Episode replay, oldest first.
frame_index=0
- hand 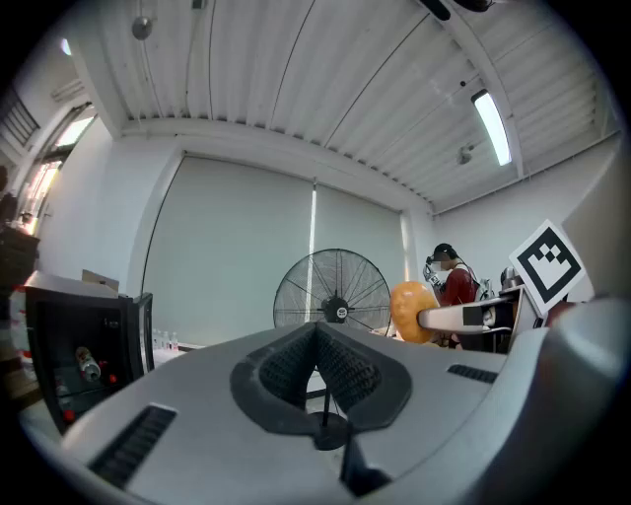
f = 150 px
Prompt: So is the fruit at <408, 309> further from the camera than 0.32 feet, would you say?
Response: yes

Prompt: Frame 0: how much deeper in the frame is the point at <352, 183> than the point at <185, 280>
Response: 3.1 feet

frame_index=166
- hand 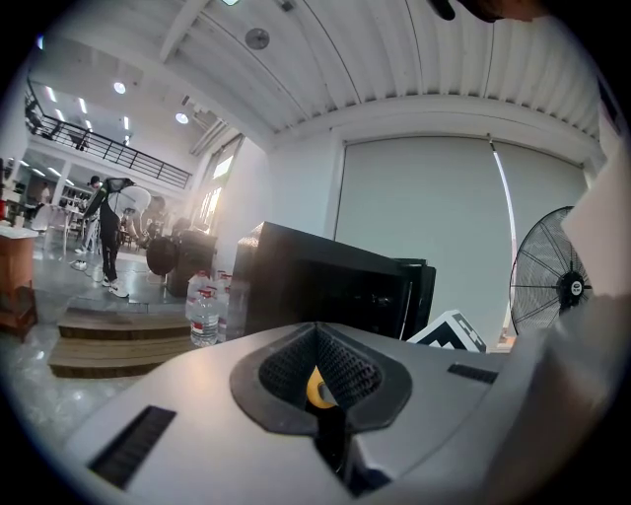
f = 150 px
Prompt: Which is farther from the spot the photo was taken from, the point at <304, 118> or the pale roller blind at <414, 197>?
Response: the point at <304, 118>

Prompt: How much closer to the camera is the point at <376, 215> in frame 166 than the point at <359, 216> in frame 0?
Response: 2.7 feet

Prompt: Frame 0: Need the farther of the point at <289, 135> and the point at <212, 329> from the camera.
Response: the point at <289, 135>

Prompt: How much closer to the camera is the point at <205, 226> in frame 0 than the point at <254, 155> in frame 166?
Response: 3.6 feet

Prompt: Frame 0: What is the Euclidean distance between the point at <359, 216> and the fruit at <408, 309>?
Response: 7.5 feet

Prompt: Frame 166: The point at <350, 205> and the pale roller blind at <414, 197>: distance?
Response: 2.3 feet

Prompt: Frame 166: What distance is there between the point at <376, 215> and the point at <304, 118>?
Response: 6.0 feet

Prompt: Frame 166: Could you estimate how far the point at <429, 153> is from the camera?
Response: 4.2 feet

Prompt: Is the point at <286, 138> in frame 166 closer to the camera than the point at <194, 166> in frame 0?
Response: no

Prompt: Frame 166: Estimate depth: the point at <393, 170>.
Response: 4.8 feet

